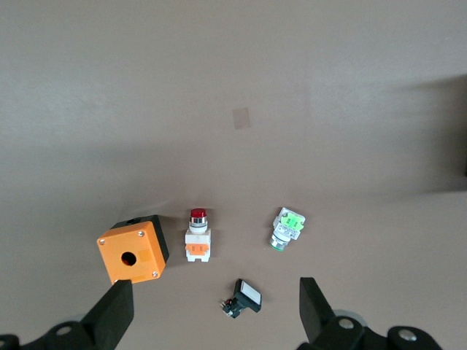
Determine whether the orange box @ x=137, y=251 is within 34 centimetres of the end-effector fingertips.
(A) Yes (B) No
A
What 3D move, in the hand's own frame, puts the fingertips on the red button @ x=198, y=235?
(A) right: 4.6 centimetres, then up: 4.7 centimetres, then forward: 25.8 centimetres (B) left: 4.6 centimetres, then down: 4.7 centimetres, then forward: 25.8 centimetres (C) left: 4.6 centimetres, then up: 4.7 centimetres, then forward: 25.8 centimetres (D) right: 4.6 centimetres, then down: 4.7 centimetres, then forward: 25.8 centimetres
B
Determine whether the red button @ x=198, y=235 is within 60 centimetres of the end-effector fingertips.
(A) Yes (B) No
A
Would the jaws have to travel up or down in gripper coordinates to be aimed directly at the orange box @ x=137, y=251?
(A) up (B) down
B
